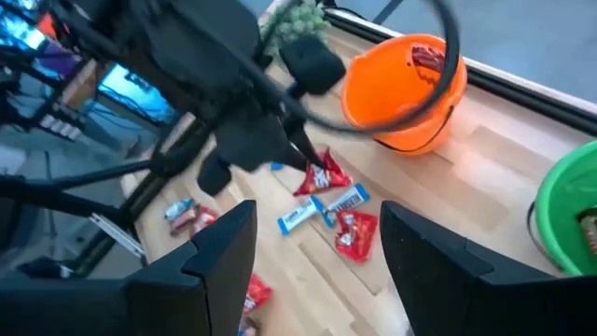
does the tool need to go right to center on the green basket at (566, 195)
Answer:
Yes
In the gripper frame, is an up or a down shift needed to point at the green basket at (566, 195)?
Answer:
down
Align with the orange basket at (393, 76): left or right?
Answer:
right
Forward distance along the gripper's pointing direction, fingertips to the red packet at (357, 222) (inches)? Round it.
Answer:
13
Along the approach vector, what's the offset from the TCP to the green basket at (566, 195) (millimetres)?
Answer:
195
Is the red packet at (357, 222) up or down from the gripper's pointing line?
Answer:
down
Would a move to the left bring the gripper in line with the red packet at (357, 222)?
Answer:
No
